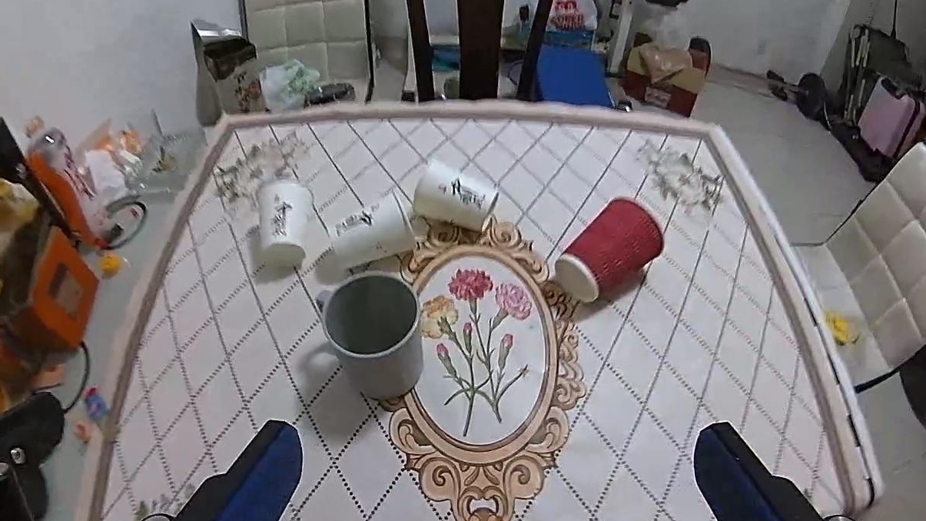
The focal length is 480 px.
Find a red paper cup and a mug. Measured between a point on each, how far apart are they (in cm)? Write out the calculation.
Red paper cup: pixel (622, 241), depth: about 50.3 cm
Mug: pixel (370, 317), depth: about 42.7 cm
Offset in the image plane: about 26.5 cm
Depth offset = 50.3 - 42.7 = 7.6 cm
Distance = sqrt(offset in the image plane^2 + depth offset^2) = sqrt(26.5^2 + 7.6^2) = 27.6 cm
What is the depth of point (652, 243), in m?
0.515
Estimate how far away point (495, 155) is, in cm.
67.9
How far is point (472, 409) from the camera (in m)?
0.452
